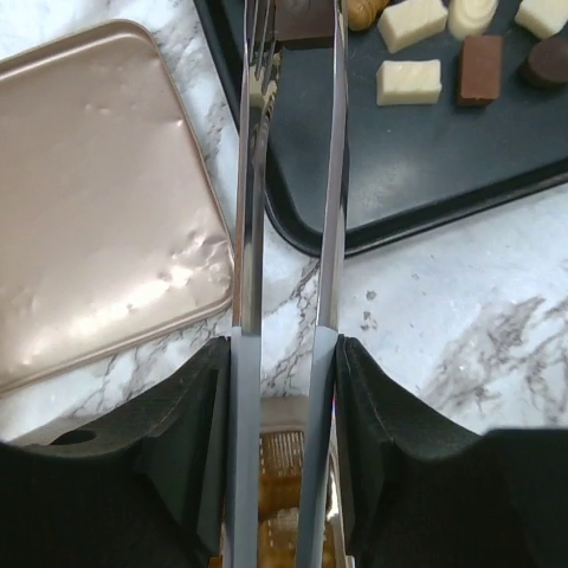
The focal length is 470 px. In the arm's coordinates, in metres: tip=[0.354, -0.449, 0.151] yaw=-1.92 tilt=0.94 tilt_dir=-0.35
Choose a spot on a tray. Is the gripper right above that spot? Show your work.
Tray: pixel (77, 241)
Where the gripper would land: (295, 336)
Error right in the picture ≈ -0.130 m
Error up in the picture ≈ 0.057 m
Picture right, in the arm's axes = (cos(yaw), sin(yaw)) = (cos(-1.92), sin(-1.92)) = (-0.342, -0.940)
Picture up, in the arm's axes = (-sin(yaw), cos(yaw)) = (0.940, -0.342)
Move = error right · picture right + error up · picture up = -0.130 · (-0.342, -0.940) + 0.057 · (0.940, -0.342) = (0.098, 0.103) m
Goal = tip + move = (0.354, -0.449) + (0.098, 0.103) = (0.452, -0.346) m
Length of the move = √(0.098² + 0.103²) = 0.142 m
Lined up (within 0.02 m)? 0.142 ≥ 0.02, so no
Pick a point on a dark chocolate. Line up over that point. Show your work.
Dark chocolate: pixel (479, 89)
Where the gripper would land: (295, 336)
Error right in the picture ≈ 0.106 m
Error up in the picture ≈ 0.140 m
Picture right, in the arm's axes = (cos(yaw), sin(yaw)) = (cos(-1.92), sin(-1.92)) = (-0.342, -0.940)
Picture up, in the arm's axes = (-sin(yaw), cos(yaw)) = (0.940, -0.342)
Move = error right · picture right + error up · picture up = 0.106 · (-0.342, -0.940) + 0.140 · (0.940, -0.342) = (0.095, -0.148) m
Goal = tip + move = (0.354, -0.449) + (0.095, -0.148) = (0.449, -0.597) m
Length of the move = √(0.095² + (-0.148)²) = 0.176 m
Lined up to begin with (within 0.02 m)? 0.176 ≥ 0.02, so no
